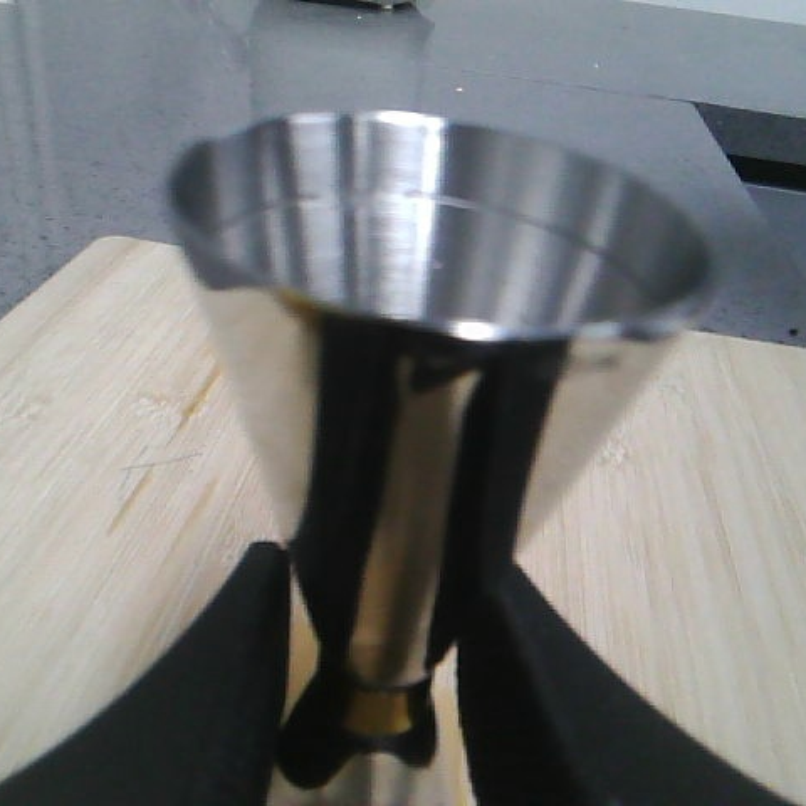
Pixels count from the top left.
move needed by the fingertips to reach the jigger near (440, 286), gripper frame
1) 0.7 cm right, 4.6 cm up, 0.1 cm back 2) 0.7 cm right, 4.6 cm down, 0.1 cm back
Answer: 1
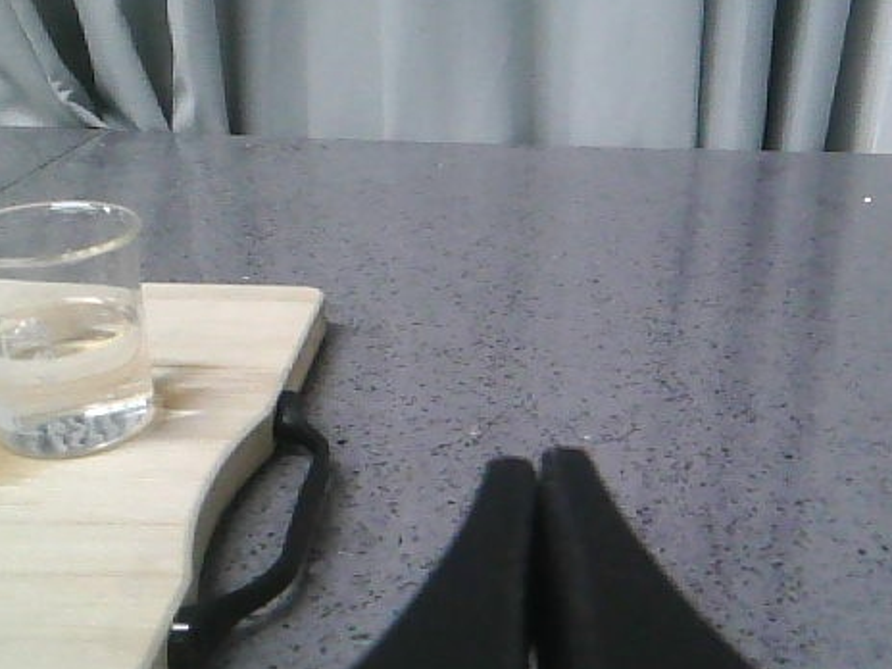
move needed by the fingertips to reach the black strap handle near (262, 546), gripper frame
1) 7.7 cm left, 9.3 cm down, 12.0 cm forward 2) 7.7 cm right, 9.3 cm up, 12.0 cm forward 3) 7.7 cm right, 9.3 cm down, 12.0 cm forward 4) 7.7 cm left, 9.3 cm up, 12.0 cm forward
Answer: 1
